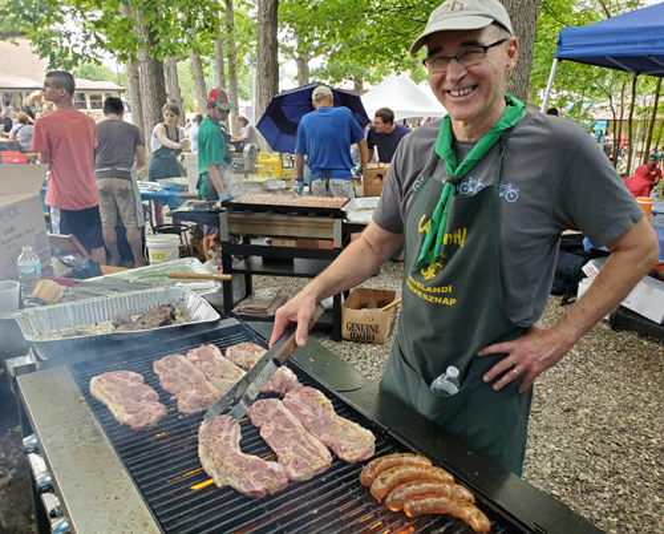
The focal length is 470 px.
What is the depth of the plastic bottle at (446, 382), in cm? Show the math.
Edges: (448, 366), (448, 396)
Actual size ≈ 12.2 cm
Size in pixels = 396 − 366 = 30 px
Depth = focal length × actual size ÷ size in pixels = 470 × 12.2 ÷ 30 = 191.1 cm
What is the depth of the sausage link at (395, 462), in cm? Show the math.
Edges: (359, 479), (426, 458)
Actual size ≈ 25.1 cm
Size in pixels = √((426 − 359)² + (479 − 458)²) = 70 px
Depth = focal length × actual size ÷ size in pixels = 470 × 25.1 ÷ 70 = 168.5 cm
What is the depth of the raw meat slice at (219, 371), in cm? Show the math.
Edges: (190, 349), (232, 387)
Actual size ≈ 29.5 cm
Size in pixels = √((232 − 190)² + (387 − 349)²) = 57 px
Depth = focal length × actual size ÷ size in pixels = 470 × 29.5 ÷ 57 = 243.2 cm
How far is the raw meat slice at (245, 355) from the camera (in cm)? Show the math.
Edges: (229, 346), (255, 364)
Actual size ≈ 17.0 cm
Size in pixels = √((255 − 229)² + (364 − 346)²) = 32 px
Depth = focal length × actual size ÷ size in pixels = 470 × 17.0 ÷ 32 = 249.7 cm
